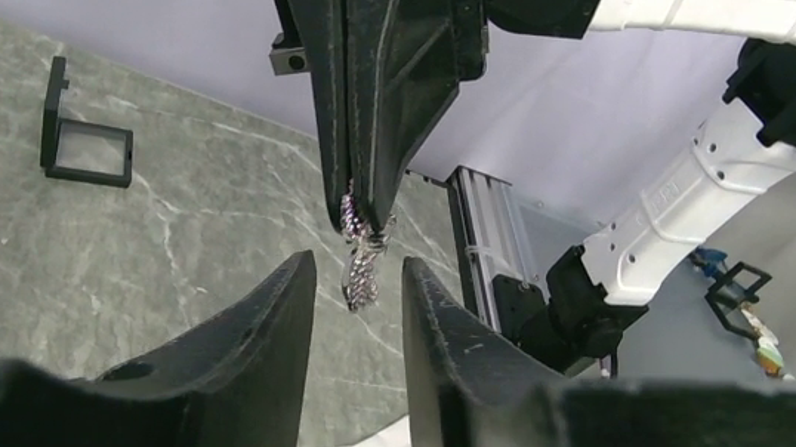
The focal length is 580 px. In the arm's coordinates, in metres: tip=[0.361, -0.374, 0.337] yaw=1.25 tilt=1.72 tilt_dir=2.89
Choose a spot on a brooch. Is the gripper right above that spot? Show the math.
Brooch: at (361, 270)
Spot straight below the gripper: (356, 267)
Offset right in the image: about 0.002 m
Offset up in the image: about 0.001 m
Image right, in the arm's axes = (cos(yaw), sin(yaw)) = (cos(1.25), sin(1.25)) = (0.315, 0.949)
Image up, in the arm's axes = (-sin(yaw), cos(yaw)) = (-0.949, 0.315)
Move = offset right * image right + offset up * image up = 0.002 * (0.315, 0.949) + 0.001 * (-0.949, 0.315) = (0.000, 0.002) m
Goal = tip + move = (0.361, -0.374) + (0.000, 0.002) = (0.361, -0.372) m
Distance to move = sqrt(0.000^2 + 0.002^2) = 0.002 m
Lined up (within 0.02 m)? 0.002 < 0.02, so yes
